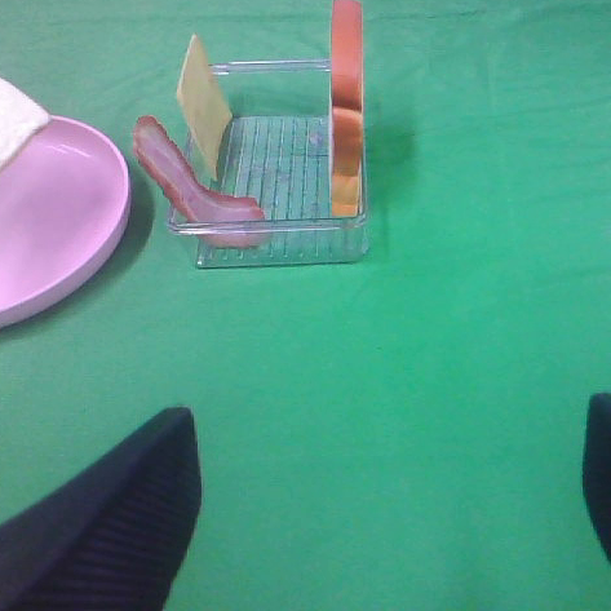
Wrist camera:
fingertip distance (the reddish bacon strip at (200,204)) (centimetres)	36
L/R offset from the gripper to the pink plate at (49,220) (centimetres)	left by 24
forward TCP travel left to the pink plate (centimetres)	37
